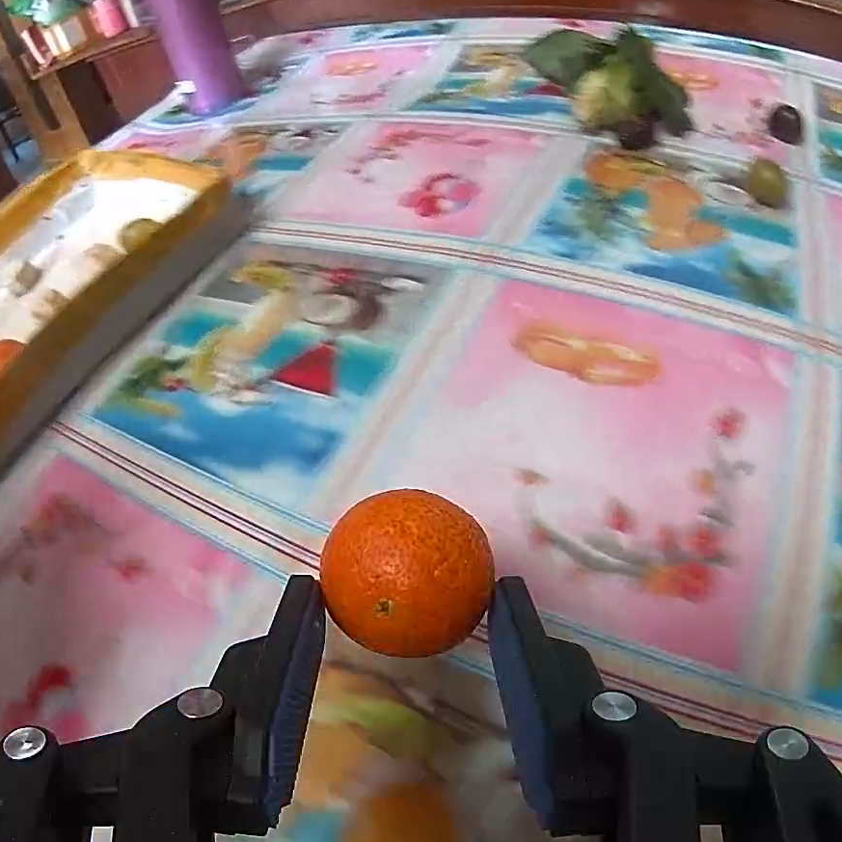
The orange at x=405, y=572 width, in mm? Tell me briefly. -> Close to 36 mm.
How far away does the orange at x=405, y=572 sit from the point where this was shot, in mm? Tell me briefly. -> Approximately 110 mm.
